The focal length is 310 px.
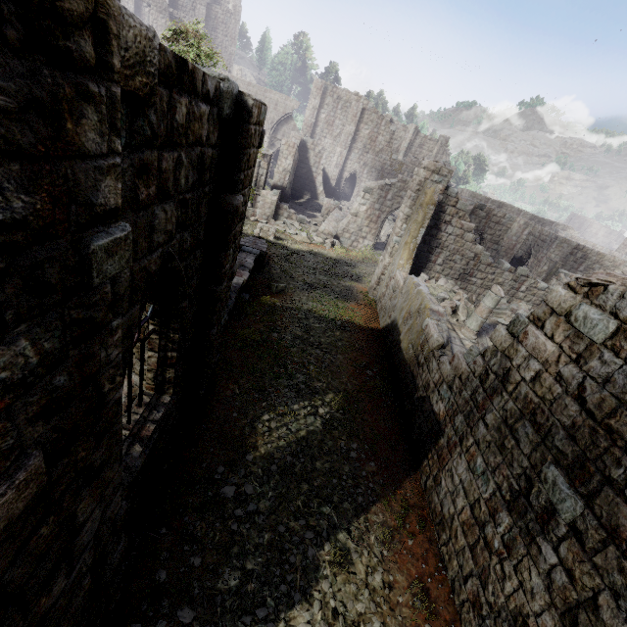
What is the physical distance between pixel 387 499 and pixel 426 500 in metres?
1.06

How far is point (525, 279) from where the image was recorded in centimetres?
1694

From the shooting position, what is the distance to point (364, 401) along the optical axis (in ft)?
32.2

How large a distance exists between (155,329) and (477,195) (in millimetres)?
49992

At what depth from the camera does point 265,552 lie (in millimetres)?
5477

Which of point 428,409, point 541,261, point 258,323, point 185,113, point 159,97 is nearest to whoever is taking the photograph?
point 159,97

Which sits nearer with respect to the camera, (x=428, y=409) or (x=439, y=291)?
(x=428, y=409)

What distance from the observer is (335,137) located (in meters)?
39.6

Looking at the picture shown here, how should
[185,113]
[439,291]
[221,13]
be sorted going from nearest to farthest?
[185,113]
[439,291]
[221,13]

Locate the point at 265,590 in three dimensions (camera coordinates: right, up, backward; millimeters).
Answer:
(-757, -4318, -4891)

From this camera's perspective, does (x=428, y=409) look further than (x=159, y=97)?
Yes

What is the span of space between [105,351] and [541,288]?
67.0 ft

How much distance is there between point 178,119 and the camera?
2975 millimetres

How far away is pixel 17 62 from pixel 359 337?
41.5 ft

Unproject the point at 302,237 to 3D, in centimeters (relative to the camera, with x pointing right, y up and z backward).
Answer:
(-84, 566, -2338)

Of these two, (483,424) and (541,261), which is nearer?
(483,424)

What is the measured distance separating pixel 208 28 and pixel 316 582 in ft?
218

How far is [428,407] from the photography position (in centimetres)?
843

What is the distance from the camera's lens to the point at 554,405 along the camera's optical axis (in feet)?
16.1

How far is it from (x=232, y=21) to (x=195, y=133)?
62.8 metres

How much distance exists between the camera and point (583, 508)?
4.08 meters

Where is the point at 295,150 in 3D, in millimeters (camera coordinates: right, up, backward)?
(-1540, 13861, -26641)

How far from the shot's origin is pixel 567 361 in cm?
494
